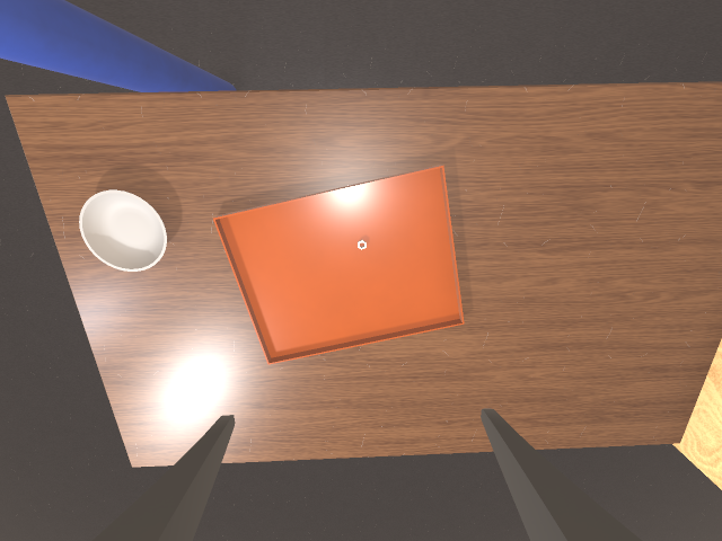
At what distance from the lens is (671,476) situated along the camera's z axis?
5.694ft

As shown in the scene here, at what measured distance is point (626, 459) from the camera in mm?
1684

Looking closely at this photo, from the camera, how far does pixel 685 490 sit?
1.776 m

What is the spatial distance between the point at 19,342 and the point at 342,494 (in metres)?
1.539

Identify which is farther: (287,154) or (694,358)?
(694,358)

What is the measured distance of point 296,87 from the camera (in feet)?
3.535

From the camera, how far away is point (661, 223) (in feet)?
1.355

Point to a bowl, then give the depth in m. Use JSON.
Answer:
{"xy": [123, 230], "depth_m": 0.391}

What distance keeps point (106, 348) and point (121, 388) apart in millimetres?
63

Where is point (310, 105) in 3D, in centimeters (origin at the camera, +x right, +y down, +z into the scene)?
(-5.2, -17.1, 35.6)

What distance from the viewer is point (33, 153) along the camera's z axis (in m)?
0.364

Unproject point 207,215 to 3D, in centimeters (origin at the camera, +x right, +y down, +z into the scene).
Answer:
(-17.5, -6.2, 39.2)

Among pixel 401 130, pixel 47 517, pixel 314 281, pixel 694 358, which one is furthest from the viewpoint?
pixel 47 517

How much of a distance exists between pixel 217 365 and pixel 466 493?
5.789 feet

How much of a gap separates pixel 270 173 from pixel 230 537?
2.131 meters

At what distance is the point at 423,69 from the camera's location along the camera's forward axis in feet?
3.516

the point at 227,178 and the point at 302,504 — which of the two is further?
the point at 302,504

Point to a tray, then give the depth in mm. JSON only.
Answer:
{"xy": [339, 281], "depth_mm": 422}

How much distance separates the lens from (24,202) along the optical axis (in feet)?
3.844
